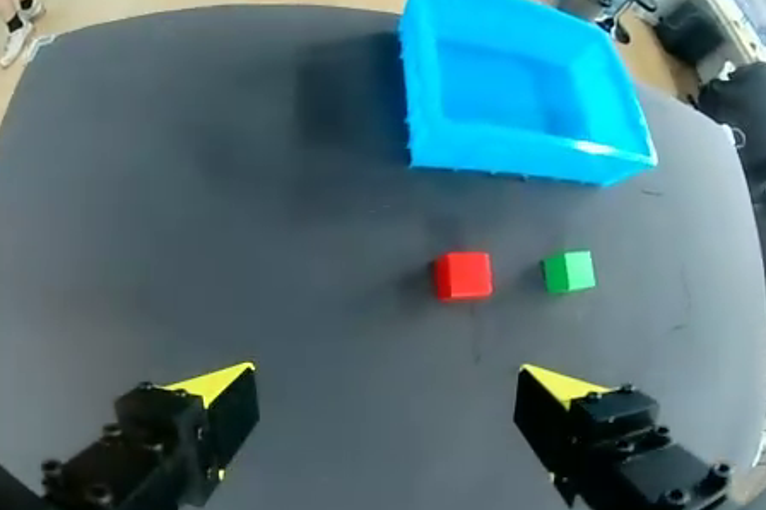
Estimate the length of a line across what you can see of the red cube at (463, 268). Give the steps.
True size ≈ 3.2 cm
Opposite edges: (463, 252), (463, 300)
Size in pixels = 300 − 252 = 48 px
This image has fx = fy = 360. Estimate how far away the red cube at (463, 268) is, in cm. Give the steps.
Depth = focal length × true size / size in pixels = 360 × 3.2 / 48 = 24.0 cm
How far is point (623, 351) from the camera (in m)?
0.279
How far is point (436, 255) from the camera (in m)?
0.264
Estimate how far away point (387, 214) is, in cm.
26.5
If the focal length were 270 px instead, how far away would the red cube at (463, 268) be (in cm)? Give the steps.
Depth = focal length × true size / size in pixels = 270 × 3.2 / 48 = 18.0 cm
